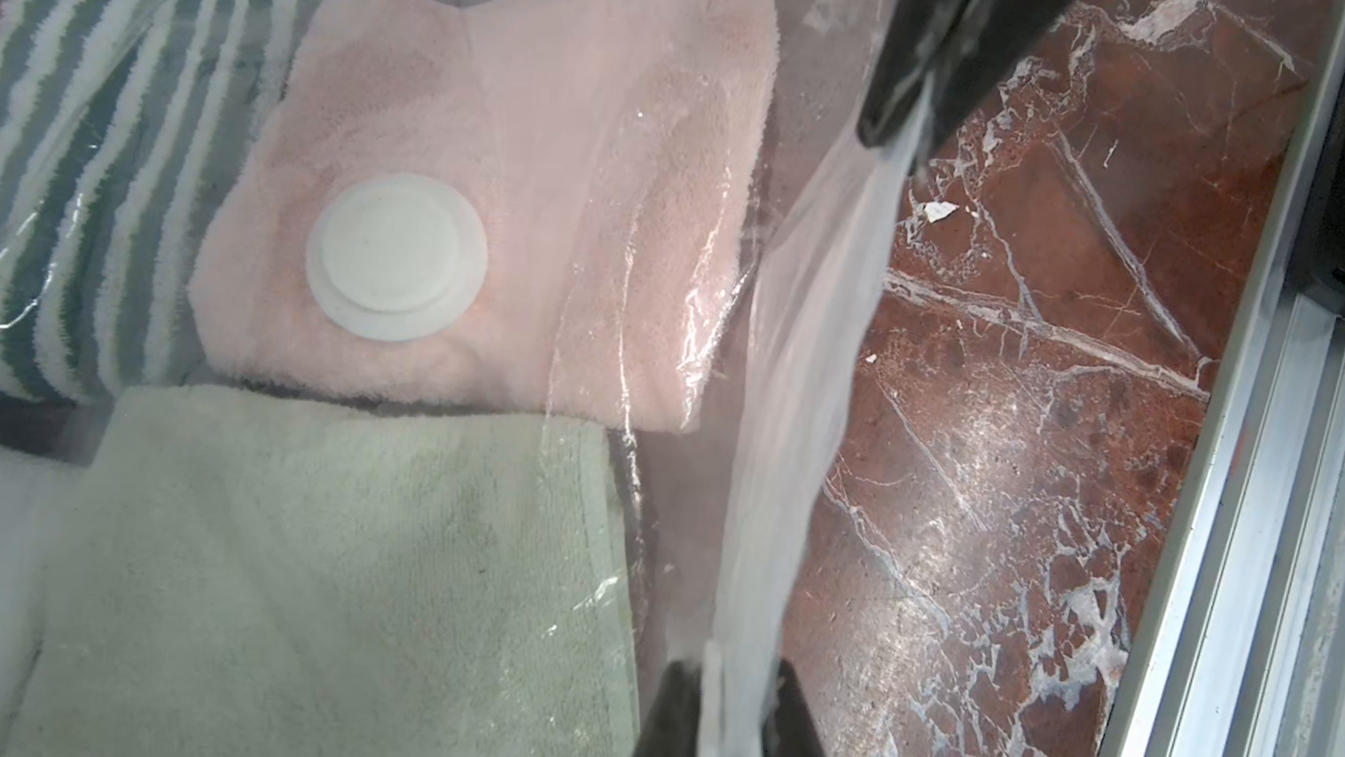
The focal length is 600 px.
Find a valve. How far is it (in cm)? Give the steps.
Pixel: (397, 258)
Edge pixels: (396, 174), (396, 342)
Size in the image = 342 - 174 = 168 px
Real size: about 5.0 cm
Depth = focal length * real size / size in the image = 600 * 5.0 / 168 = 17.9 cm
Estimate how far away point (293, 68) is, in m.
0.214
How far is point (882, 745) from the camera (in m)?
0.226
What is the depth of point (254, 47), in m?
0.221
